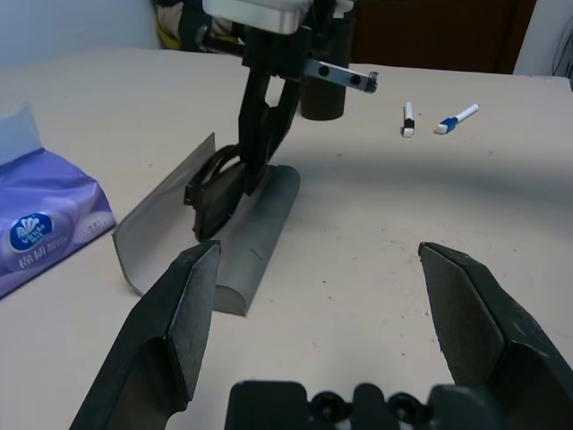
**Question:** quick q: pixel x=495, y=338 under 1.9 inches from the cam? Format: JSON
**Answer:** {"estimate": false}

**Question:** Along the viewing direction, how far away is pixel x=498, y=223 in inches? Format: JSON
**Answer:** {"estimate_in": 10.8}

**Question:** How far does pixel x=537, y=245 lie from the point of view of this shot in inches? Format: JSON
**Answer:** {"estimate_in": 9.9}

